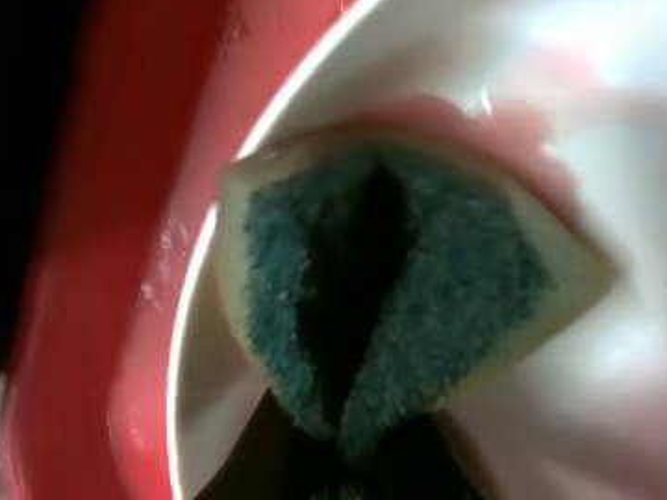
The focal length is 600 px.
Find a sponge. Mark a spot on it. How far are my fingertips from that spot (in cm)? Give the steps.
Where the fingertips would meet: at (343, 381), depth ≈ 9.5 cm
Sponge: at (404, 269), depth ≈ 7.6 cm
Forward = object depth - fingertip depth = 7.6 - 9.5 = -1.9 cm
Right of the fingertips ≈ 0.8 cm
Down from the fingertips ≈ -2.1 cm
Total distance = √(forward² + right² + down²) = √((-1.9)² + 0.8² + (-2.1)²) = 2.9 cm
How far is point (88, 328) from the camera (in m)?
0.12
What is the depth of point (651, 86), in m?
0.07
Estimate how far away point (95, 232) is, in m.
0.11
